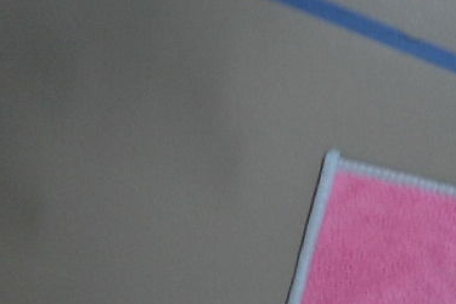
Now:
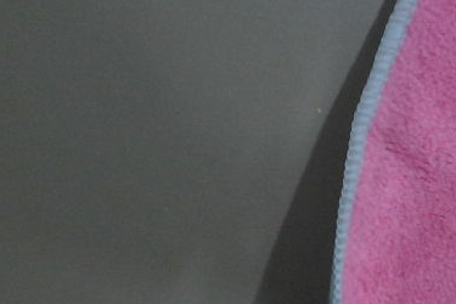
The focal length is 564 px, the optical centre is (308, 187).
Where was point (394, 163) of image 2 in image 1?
out of view
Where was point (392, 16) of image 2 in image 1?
out of view
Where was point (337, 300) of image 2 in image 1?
out of view
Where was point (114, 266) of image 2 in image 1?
out of view
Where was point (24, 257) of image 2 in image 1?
out of view
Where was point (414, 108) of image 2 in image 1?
out of view
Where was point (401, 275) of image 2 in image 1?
out of view
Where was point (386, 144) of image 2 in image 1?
out of view
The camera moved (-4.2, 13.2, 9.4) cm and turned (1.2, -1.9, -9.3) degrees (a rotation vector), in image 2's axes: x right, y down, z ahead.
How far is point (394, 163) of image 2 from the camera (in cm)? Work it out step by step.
Same point in image 1: out of view, so can't triangulate
Estimated depth ≈ 18.7 cm
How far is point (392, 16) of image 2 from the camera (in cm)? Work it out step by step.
Same point in image 1: out of view, so can't triangulate
Estimated depth ≈ 18.4 cm
